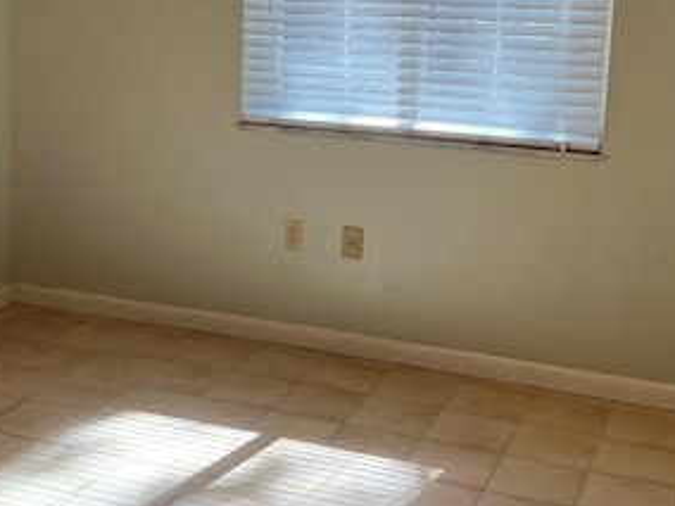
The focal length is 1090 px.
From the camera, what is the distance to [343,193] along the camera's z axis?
3.81 m

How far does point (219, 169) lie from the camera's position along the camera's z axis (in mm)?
3938

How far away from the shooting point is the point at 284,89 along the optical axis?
380 centimetres

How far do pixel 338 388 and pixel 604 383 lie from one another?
870 mm

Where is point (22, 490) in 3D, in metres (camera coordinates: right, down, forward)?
(-0.83, 0.62, 2.90)

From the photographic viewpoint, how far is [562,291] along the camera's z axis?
3645 millimetres

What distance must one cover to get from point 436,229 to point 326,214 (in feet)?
1.30

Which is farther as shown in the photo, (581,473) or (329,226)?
(329,226)

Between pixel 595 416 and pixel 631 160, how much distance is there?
0.81 metres

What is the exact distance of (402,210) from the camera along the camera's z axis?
375 centimetres

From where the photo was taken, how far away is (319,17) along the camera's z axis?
12.1 feet

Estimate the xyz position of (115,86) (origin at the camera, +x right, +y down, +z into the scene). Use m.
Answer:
(-0.83, -0.62, 3.98)

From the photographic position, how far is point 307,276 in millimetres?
3946

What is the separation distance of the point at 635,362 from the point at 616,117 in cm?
80

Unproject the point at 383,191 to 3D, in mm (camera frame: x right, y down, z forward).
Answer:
(159, -215, 3757)

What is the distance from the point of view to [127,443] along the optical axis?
321 cm

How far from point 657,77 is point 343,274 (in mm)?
1265

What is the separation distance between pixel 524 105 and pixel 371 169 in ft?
1.87

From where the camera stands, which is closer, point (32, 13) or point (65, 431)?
point (65, 431)

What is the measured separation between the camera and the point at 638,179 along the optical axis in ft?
11.4

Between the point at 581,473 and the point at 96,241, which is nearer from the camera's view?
the point at 581,473
